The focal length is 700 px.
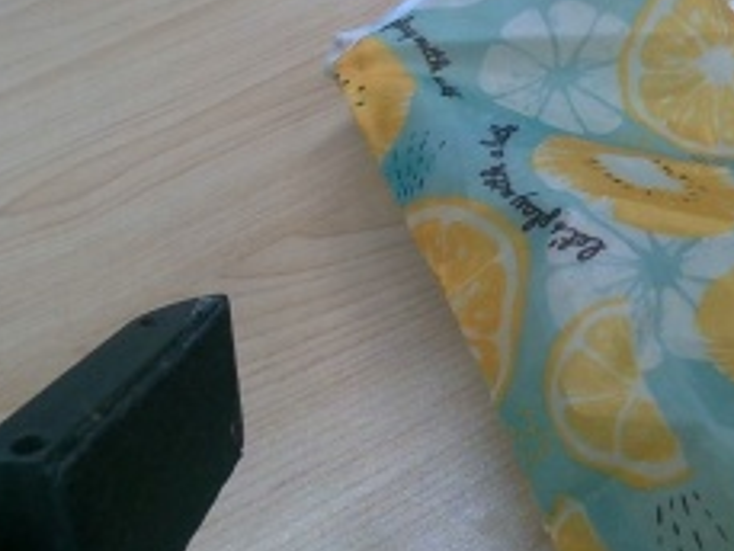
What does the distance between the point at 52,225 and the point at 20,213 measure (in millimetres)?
12

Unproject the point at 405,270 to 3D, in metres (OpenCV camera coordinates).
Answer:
(0.011, -0.001, 0.189)

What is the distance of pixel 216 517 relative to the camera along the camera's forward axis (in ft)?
0.54

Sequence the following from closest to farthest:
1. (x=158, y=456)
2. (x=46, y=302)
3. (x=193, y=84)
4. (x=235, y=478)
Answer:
(x=158, y=456) < (x=235, y=478) < (x=46, y=302) < (x=193, y=84)

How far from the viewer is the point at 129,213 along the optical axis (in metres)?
0.21

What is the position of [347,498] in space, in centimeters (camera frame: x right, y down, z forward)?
(-0.4, 5.1, 16.2)

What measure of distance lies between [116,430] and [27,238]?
162mm

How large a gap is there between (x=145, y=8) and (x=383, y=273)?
0.14m

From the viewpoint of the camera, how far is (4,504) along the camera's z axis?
64 mm

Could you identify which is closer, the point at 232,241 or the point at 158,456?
the point at 158,456

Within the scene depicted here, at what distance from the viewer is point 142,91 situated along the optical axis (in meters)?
0.24

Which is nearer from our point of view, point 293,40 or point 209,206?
point 209,206

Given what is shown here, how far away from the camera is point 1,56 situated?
0.25 meters

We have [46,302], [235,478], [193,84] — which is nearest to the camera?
[235,478]

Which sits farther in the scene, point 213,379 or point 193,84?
point 193,84

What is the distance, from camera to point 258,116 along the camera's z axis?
0.738 feet

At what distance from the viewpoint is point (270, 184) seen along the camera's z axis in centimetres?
21.1

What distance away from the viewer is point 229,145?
0.724ft

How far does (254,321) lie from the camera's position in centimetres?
18.9

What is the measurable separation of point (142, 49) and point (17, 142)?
1.95 inches

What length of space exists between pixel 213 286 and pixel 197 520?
4.43 inches

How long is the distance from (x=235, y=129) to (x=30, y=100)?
2.78 inches

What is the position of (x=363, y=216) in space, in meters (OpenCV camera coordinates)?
(0.000, -0.017, 0.200)
